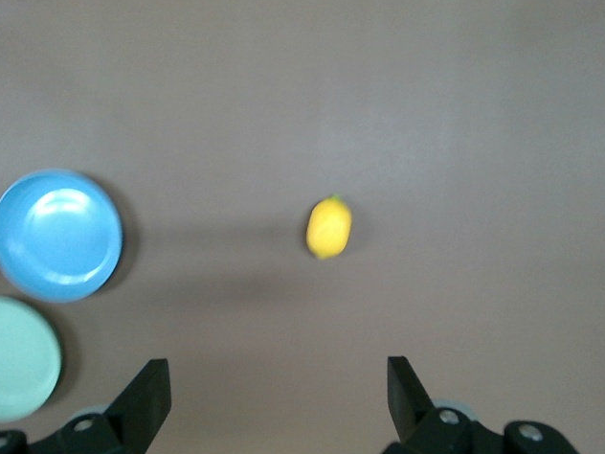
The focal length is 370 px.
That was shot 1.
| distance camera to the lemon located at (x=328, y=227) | 50.8 centimeters. |
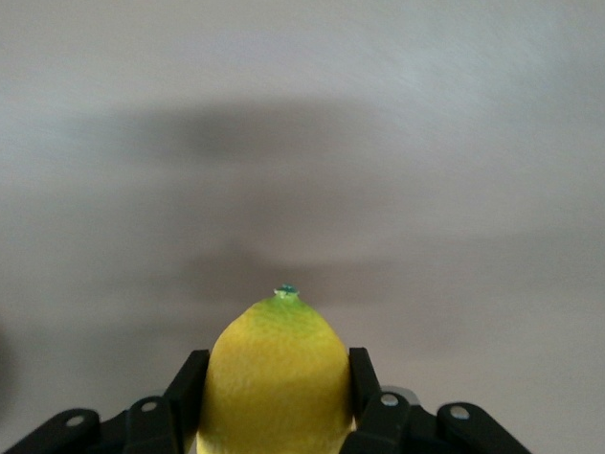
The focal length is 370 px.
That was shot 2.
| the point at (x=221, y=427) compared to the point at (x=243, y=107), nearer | The point at (x=221, y=427). |
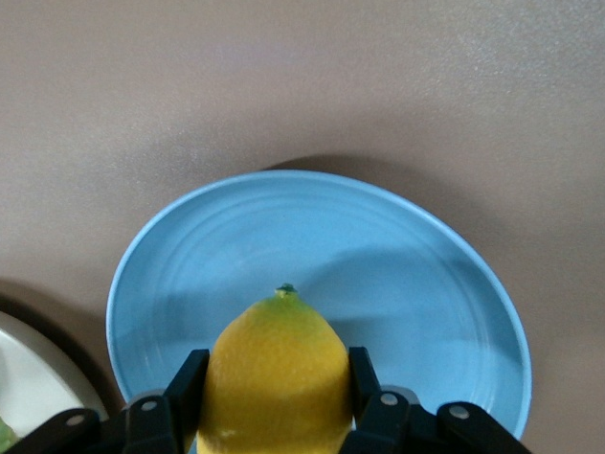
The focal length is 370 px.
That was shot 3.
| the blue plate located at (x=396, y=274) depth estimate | 17.0 centimeters. |
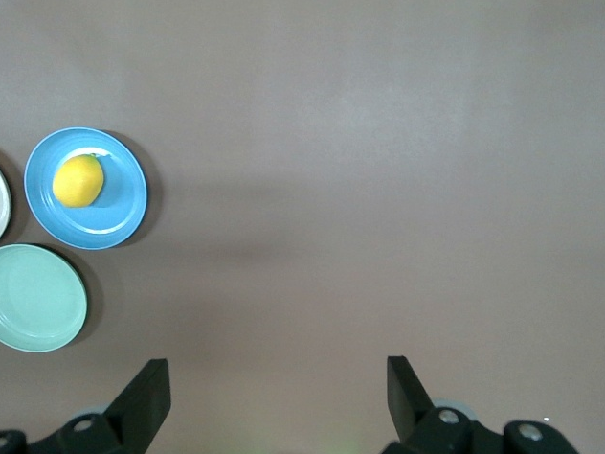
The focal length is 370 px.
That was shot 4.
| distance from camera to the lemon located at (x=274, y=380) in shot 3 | 11.6 centimeters. |
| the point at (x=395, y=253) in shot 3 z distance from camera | 16.6 centimeters. |
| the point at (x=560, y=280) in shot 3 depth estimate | 16.5 centimeters. |
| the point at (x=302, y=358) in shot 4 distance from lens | 67.1 centimeters. |
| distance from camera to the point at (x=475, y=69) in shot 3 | 14.8 centimeters. |
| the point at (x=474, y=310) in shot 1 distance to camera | 57.7 centimeters. |
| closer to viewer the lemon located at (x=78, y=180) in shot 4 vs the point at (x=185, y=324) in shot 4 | The lemon located at (x=78, y=180) in shot 4. |
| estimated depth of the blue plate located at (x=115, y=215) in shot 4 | 62.3 centimeters. |
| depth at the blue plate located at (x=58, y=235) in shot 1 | 58.1 centimeters. |
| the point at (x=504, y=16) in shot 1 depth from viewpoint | 53.3 centimeters. |
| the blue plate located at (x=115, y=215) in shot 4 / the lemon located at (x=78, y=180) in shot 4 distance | 8.6 centimeters. |
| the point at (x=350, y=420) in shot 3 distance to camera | 12.3 centimeters. |
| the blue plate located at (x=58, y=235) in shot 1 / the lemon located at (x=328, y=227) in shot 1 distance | 42.7 centimeters. |
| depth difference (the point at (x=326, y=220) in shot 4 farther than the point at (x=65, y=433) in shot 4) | 52.1 centimeters. |
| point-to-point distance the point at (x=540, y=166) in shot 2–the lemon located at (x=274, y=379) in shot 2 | 19.1 centimeters. |
